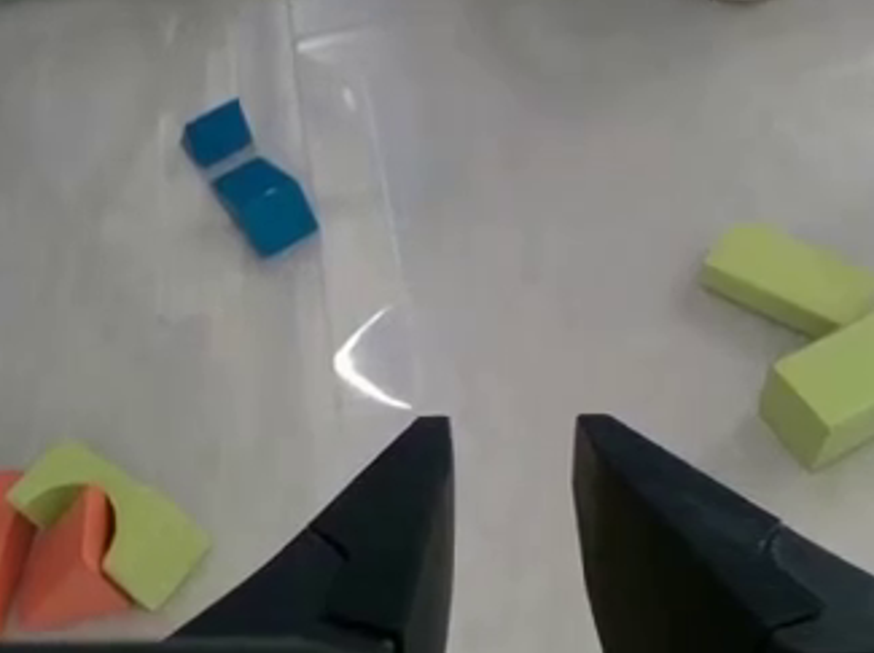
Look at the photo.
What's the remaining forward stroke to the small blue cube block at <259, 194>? 0.297 m
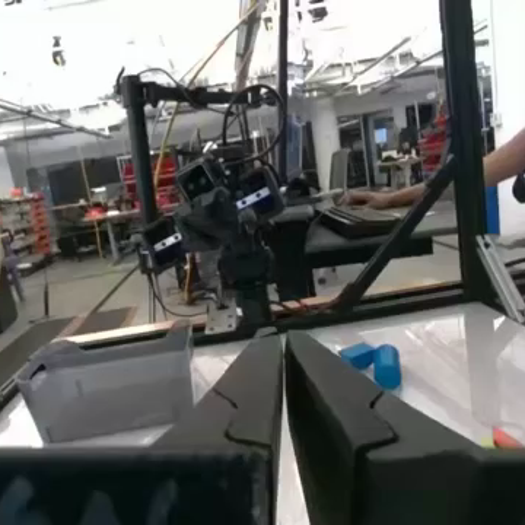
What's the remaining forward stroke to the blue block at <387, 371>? 0.280 m
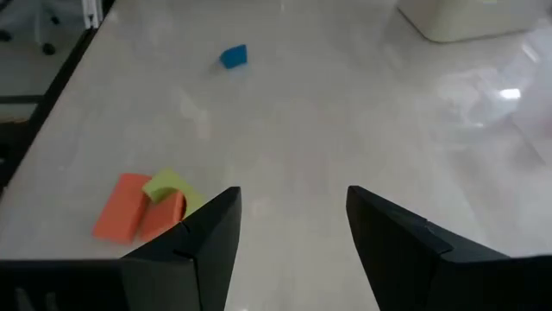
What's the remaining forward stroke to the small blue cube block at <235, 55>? 0.285 m
